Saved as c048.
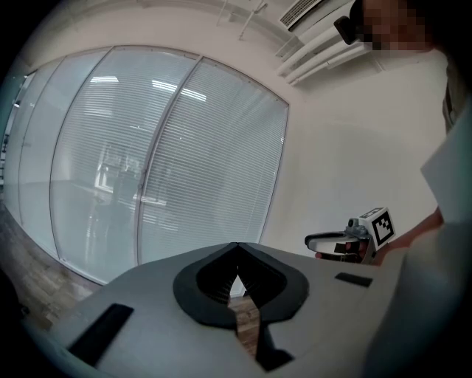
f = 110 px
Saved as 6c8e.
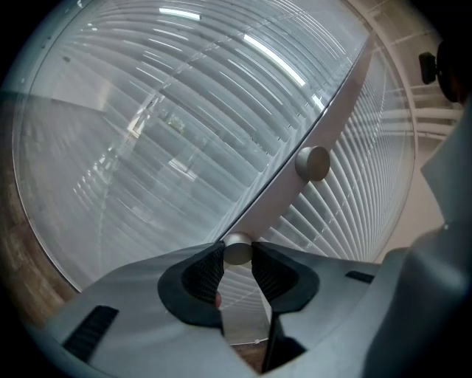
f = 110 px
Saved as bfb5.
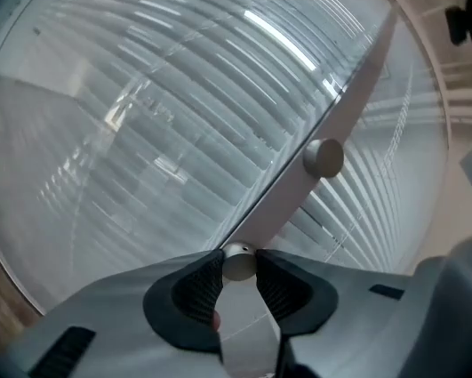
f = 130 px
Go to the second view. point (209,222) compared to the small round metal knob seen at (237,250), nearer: the small round metal knob seen at (237,250)
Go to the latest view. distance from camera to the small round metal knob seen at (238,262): 9.7 cm
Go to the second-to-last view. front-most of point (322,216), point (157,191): point (157,191)
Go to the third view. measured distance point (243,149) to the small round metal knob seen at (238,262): 10.1 cm
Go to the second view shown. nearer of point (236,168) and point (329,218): point (236,168)
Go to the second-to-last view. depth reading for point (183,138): 11.0 cm
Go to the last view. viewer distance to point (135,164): 11.2 cm
